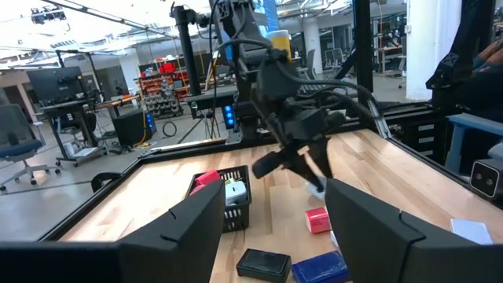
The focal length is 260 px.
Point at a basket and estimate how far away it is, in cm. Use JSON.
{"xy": [236, 213], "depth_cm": 38.9}
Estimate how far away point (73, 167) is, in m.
3.42
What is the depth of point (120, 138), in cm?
349.9
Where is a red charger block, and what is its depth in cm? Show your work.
Position in the image: (210, 174)
Edges: (197, 183), (218, 173)
Size in the image = √((218 - 197)² + (183 - 173)²) = 23 px
Real size ≈ 4.4 cm
Distance = focal length × real size / size in the image = 260 × 4.4 / 23 = 49.7 cm
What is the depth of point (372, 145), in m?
0.63
